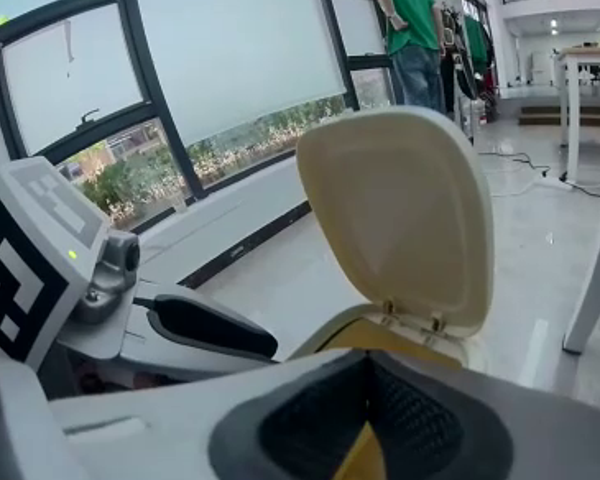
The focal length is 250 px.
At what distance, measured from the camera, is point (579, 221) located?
61.4 cm

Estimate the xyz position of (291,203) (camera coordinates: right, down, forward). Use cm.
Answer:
(-6.3, -26.5, 180.5)

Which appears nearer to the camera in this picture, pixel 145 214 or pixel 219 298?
pixel 219 298

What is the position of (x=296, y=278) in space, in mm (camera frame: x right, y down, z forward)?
(-18, 187, 1216)

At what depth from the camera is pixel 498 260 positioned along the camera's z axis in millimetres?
707

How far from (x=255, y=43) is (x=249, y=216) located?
1.36 metres

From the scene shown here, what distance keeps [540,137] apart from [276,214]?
2.49m

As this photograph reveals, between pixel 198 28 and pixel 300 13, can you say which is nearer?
pixel 198 28

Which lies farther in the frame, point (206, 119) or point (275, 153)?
point (275, 153)

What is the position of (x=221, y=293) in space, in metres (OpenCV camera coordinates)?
(-0.436, 0.289, 1.385)

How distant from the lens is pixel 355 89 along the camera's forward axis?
2309mm

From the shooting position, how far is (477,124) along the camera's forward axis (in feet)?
6.63

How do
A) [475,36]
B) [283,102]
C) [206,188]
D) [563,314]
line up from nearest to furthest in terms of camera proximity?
[563,314], [206,188], [283,102], [475,36]

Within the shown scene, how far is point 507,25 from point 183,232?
7065 millimetres

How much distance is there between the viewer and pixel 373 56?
7.436ft

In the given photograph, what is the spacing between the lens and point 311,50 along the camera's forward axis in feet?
6.32

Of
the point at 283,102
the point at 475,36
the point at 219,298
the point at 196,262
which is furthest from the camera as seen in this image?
the point at 475,36

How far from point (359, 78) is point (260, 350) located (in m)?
2.83

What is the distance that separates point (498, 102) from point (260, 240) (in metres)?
3.70

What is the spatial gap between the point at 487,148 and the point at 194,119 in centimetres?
235.4

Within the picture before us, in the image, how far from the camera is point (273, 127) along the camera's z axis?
196.4 cm

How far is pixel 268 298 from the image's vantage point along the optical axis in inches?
46.05

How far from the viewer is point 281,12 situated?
168.7cm
